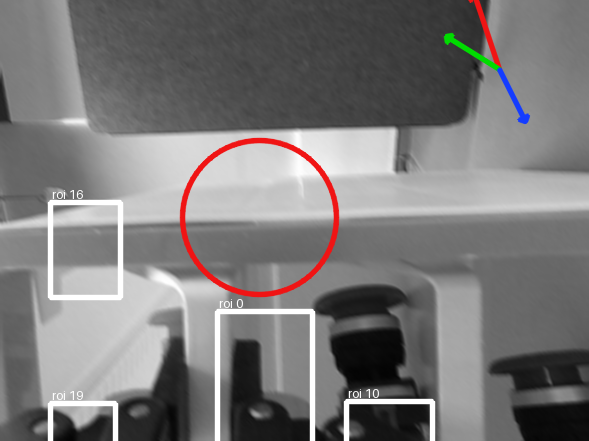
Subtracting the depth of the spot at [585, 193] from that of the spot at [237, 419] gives -7.0 cm.
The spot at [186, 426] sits 14.0 cm from the camera.
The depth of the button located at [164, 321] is 19.4 cm.
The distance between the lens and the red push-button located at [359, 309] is 22.1 cm.
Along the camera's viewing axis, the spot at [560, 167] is 41.3 cm out.
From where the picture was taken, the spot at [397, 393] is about 20.4 cm away.
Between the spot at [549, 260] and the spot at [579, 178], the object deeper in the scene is the spot at [579, 178].
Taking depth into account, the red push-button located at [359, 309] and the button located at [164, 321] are 7.8 cm apart.
